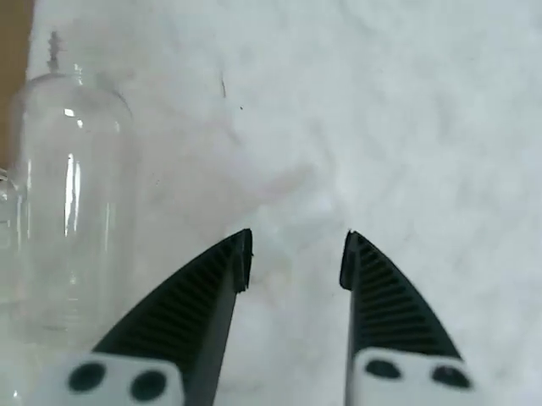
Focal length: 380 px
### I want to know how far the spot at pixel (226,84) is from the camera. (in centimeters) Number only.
15.0

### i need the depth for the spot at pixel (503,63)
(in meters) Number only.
0.131

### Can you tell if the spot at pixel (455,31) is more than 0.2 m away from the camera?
nope

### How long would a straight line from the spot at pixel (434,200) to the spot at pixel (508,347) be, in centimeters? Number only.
6.1

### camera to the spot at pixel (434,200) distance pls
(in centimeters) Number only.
14.0

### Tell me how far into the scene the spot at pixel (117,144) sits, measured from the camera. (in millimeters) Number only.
160

